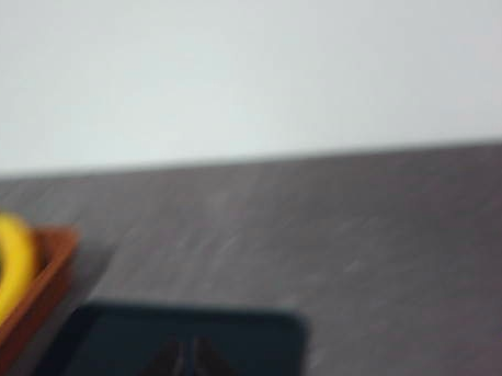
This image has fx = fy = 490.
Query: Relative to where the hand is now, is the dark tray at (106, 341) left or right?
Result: left
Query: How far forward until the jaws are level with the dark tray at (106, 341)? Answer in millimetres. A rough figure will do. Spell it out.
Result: three hundred fifty-one millimetres
